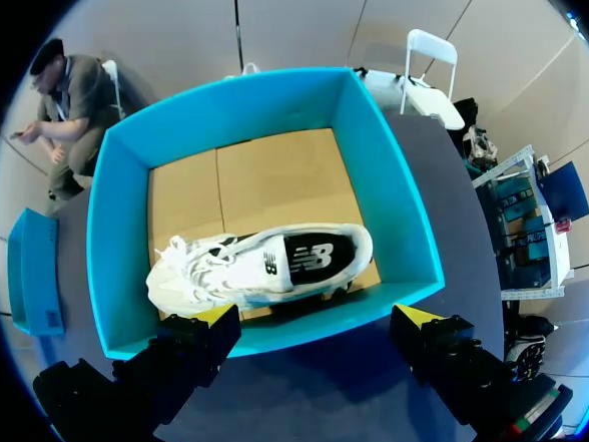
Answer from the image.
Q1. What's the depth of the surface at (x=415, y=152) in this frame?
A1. 37 cm

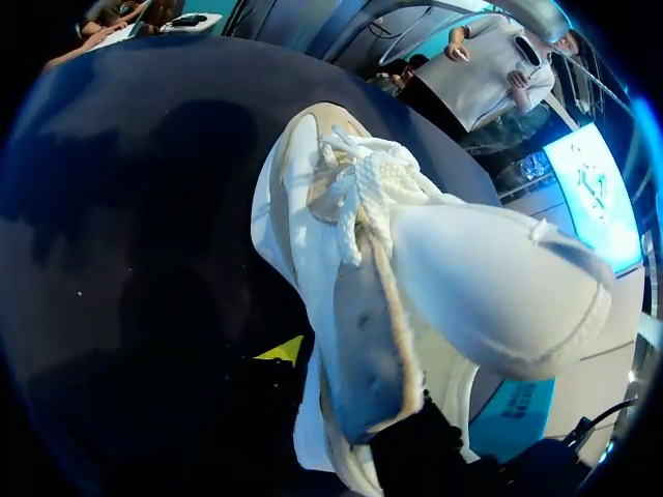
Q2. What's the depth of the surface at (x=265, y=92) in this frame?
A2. 19 cm

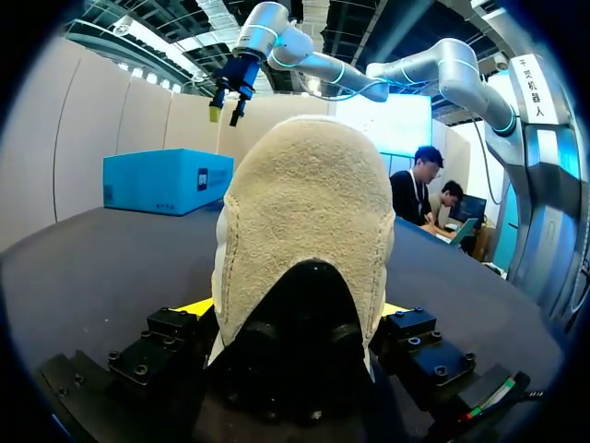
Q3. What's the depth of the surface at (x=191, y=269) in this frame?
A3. 18 cm

